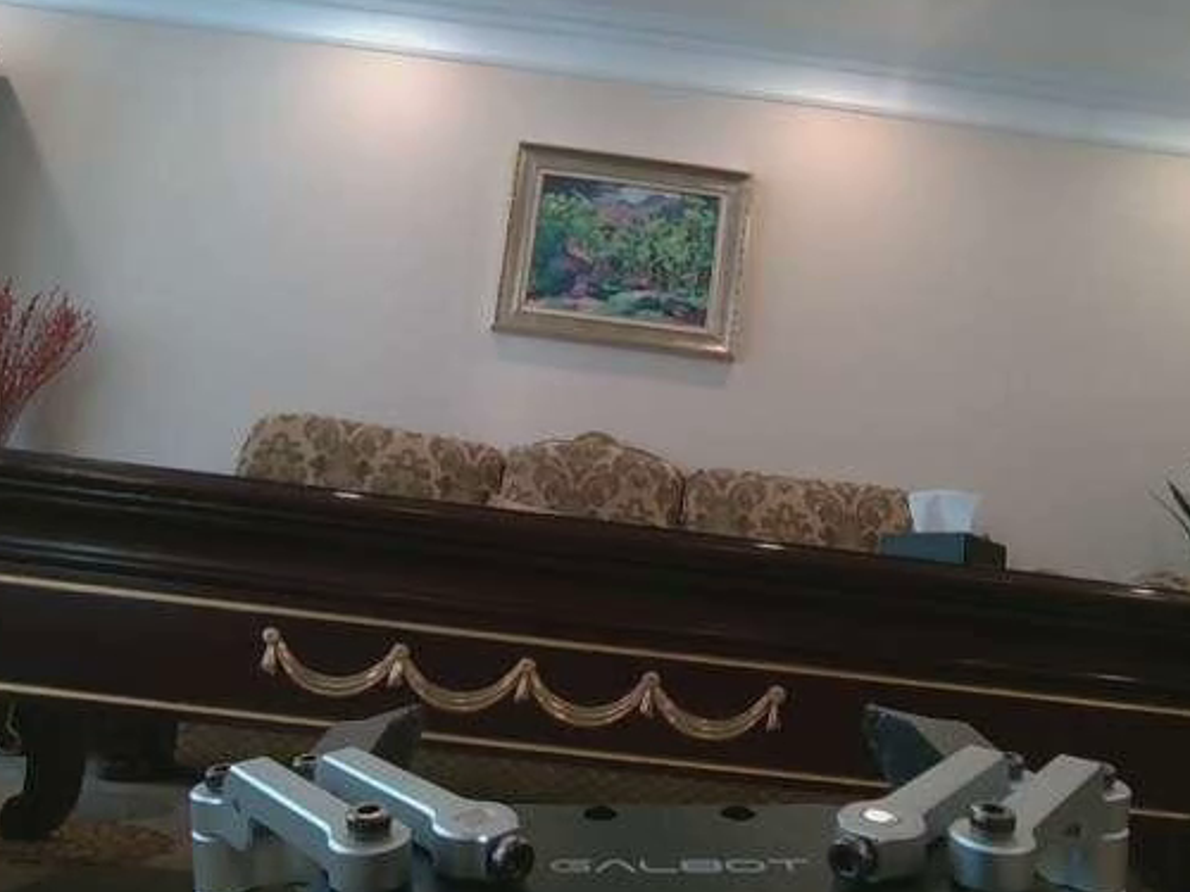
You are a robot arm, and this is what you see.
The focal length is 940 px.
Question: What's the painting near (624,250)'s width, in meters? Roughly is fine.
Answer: 0.78 meters

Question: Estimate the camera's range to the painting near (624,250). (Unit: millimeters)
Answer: 3099 millimeters

